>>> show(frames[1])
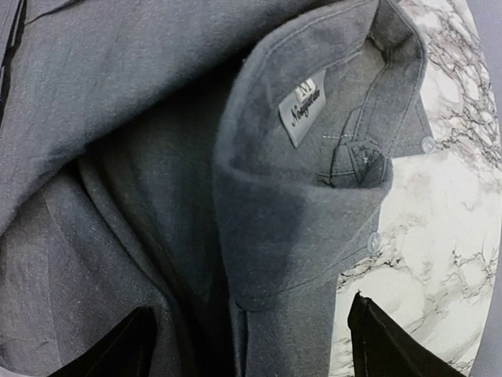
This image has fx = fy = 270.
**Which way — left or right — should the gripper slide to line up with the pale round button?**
Right.

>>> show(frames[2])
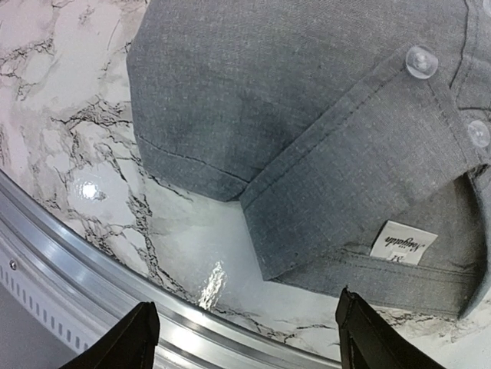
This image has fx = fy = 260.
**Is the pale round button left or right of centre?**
Right.

